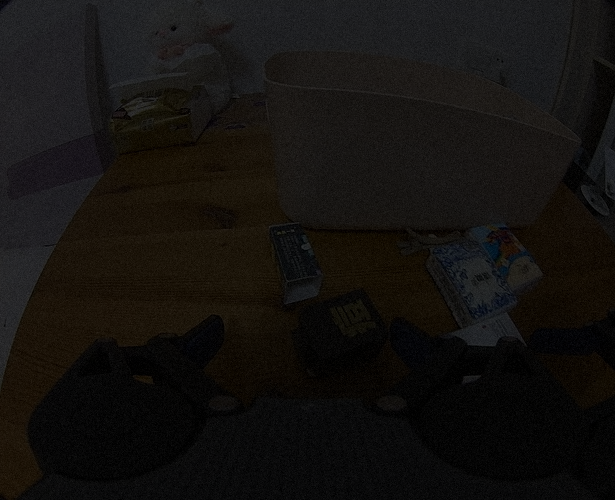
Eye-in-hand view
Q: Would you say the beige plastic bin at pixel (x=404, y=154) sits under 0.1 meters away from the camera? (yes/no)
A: no
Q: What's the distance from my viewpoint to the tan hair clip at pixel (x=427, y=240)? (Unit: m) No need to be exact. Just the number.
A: 0.22
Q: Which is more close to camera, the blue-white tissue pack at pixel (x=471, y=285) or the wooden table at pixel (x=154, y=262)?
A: blue-white tissue pack
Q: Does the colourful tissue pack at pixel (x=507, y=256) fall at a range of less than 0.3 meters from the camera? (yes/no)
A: yes
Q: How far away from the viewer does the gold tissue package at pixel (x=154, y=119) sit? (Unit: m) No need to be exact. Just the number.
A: 0.32
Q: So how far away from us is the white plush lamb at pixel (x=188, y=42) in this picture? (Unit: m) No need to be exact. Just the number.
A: 0.34
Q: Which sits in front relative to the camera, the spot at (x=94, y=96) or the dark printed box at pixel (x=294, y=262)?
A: dark printed box at pixel (x=294, y=262)
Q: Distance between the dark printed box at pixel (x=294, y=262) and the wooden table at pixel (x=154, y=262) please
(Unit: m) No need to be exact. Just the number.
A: 0.12
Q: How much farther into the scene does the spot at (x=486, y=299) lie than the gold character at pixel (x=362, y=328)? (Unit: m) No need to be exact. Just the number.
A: 0.02
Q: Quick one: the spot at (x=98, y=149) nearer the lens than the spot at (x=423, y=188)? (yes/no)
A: no
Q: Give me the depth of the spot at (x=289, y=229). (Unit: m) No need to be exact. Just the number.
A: 0.20
